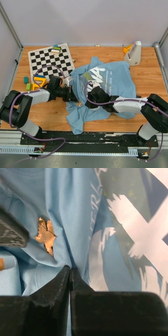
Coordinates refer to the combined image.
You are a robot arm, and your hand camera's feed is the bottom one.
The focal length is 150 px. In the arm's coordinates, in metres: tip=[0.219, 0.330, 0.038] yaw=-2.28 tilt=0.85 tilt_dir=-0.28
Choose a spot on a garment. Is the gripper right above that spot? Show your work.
Garment: pixel (69, 203)
Going straight down, the gripper lands at: (79, 264)
Gap right in the image: about 0.003 m
Gap up in the image: about 0.063 m
Image right, in the arm's axes = (cos(yaw), sin(yaw)) = (cos(-2.28), sin(-2.28)) = (-0.651, -0.759)
Image up, in the arm's axes = (-sin(yaw), cos(yaw)) = (0.759, -0.651)
Move = gap right * image right + gap up * image up = 0.003 * (-0.651, -0.759) + 0.063 * (0.759, -0.651) = (0.046, -0.043) m
New position = tip + move = (0.219, 0.330) + (0.046, -0.043) = (0.265, 0.287) m
Length of the move = sqrt(0.046^2 + (-0.043)^2) = 0.063 m
Lined up (within 0.02 m)? 0.063 >= 0.02, so no
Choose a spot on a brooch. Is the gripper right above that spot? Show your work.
Brooch: pixel (46, 236)
Going straight down, the gripper lands at: (79, 264)
Gap right in the image: about -0.039 m
Gap up in the image: about 0.032 m
Image right, in the arm's axes = (cos(yaw), sin(yaw)) = (cos(-2.28), sin(-2.28)) = (-0.651, -0.759)
Image up, in the arm's axes = (-sin(yaw), cos(yaw)) = (0.759, -0.651)
Move = gap right * image right + gap up * image up = -0.039 * (-0.651, -0.759) + 0.032 * (0.759, -0.651) = (0.050, 0.009) m
New position = tip + move = (0.219, 0.330) + (0.050, 0.009) = (0.269, 0.339) m
Length of the move = sqrt(0.050^2 + 0.009^2) = 0.051 m
Lined up (within 0.02 m)? 0.051 >= 0.02, so no
